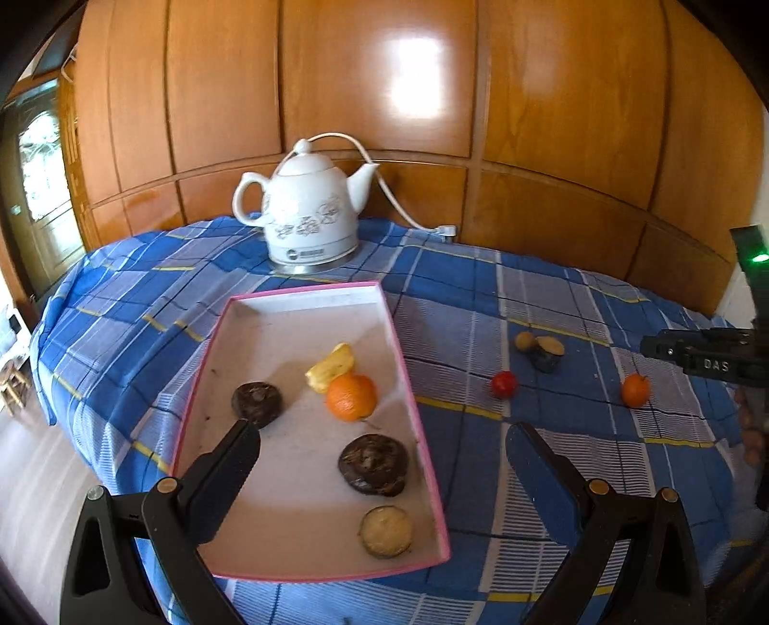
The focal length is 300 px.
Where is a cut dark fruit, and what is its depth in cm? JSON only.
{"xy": [547, 352], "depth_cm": 27.3}
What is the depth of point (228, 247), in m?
0.472
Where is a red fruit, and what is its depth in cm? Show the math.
Location: (503, 385)
Edge pixels: (504, 370), (504, 400)
Apparent size = 400 − 370 = 30 px
Actual size ≈ 2.7 cm
Distance from the camera = focal length × actual size ÷ apparent size = 300 × 2.7 ÷ 30 = 27.0 cm
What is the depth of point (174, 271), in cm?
45.0
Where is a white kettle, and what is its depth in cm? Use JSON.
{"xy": [308, 217], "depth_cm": 37.1}
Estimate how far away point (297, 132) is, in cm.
47.1
